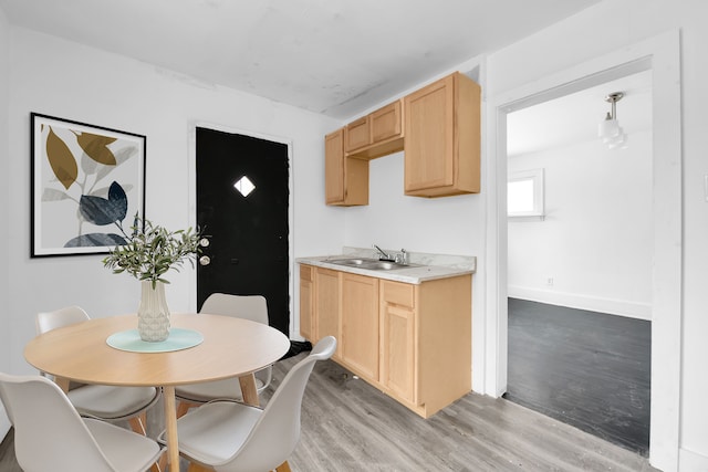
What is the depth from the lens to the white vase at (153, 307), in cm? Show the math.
Edges: (150, 280), (150, 342)
Real size parallel to the image plane ~ 26.4 cm
Size in pixels = 342 - 280 = 62 px
Focal length ~ 330 px
Distance from the camera = focal length * real size / size in pixels = 330 * 26.4 / 62 = 140.5 cm
